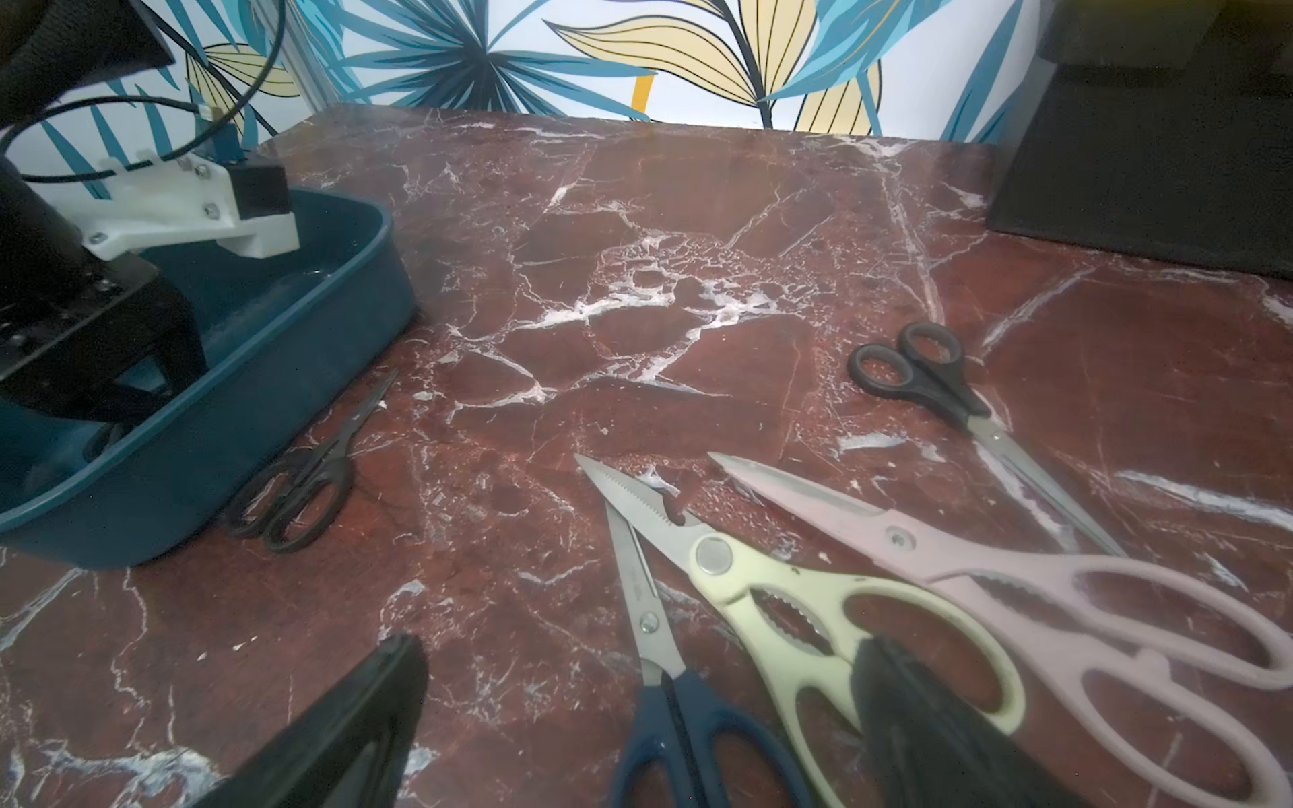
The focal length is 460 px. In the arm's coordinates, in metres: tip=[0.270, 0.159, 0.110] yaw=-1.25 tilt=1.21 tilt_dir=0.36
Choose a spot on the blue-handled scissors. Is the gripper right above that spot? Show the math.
Blue-handled scissors: pixel (684, 714)
Going straight down, the gripper lands at: (659, 735)
Gap right in the picture ≈ 0.009 m
Gap up in the picture ≈ 0.005 m
Picture right, in the arm's axes = (cos(yaw), sin(yaw)) = (cos(-1.25), sin(-1.25)) = (0.315, -0.949)
Picture up, in the arm's axes = (-sin(yaw), cos(yaw)) = (0.949, 0.315)
Move = gap right × picture right + gap up × picture up = 0.009 × (0.315, -0.949) + 0.005 × (0.949, 0.315) = (0.008, -0.007) m
Target = tip + move = (0.270, 0.159) + (0.008, -0.007) = (0.278, 0.152) m
Distance to move = √(0.008² + (-0.007)²) = 0.011 m
Lined up (within 0.02 m)? 0.011 < 0.02, so yes
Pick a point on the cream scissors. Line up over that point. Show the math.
Cream scissors: pixel (724, 567)
Going straight down, the gripper lands at: (659, 735)
Gap right in the picture ≈ 0.029 m
Gap up in the picture ≈ 0.053 m
Picture right, in the arm's axes = (cos(yaw), sin(yaw)) = (cos(-1.25), sin(-1.25)) = (0.315, -0.949)
Picture up, in the arm's axes = (-sin(yaw), cos(yaw)) = (0.949, 0.315)
Move = gap right × picture right + gap up × picture up = 0.029 × (0.315, -0.949) + 0.053 × (0.949, 0.315) = (0.059, -0.011) m
Target = tip + move = (0.270, 0.159) + (0.059, -0.011) = (0.329, 0.148) m
Distance to move = √(0.059² + (-0.011)²) = 0.060 m
Lined up to begin with (within 0.02 m)? 0.060 ≥ 0.02, so no
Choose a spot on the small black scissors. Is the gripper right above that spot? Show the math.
Small black scissors: pixel (303, 473)
Going straight down, the gripper lands at: (659, 735)
Gap right in the picture ≈ -0.196 m
Gap up in the picture ≈ 0.114 m
Picture right, in the arm's axes = (cos(yaw), sin(yaw)) = (cos(-1.25), sin(-1.25)) = (0.315, -0.949)
Picture up, in the arm's axes = (-sin(yaw), cos(yaw)) = (0.949, 0.315)
Move = gap right × picture right + gap up × picture up = -0.196 × (0.315, -0.949) + 0.114 × (0.949, 0.315) = (0.046, 0.222) m
Target = tip + move = (0.270, 0.159) + (0.046, 0.222) = (0.316, 0.381) m
Distance to move = √(0.046² + 0.222²) = 0.227 m
Lined up (within 0.02 m)? 0.227 ≥ 0.02, so no
